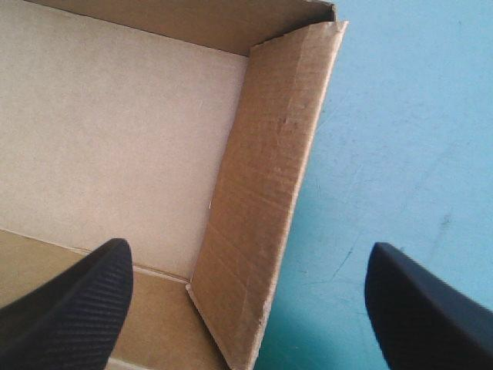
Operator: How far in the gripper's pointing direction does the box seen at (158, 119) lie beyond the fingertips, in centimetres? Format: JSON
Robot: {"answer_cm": 18.1}
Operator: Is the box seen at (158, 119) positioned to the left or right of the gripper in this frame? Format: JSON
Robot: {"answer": "left"}
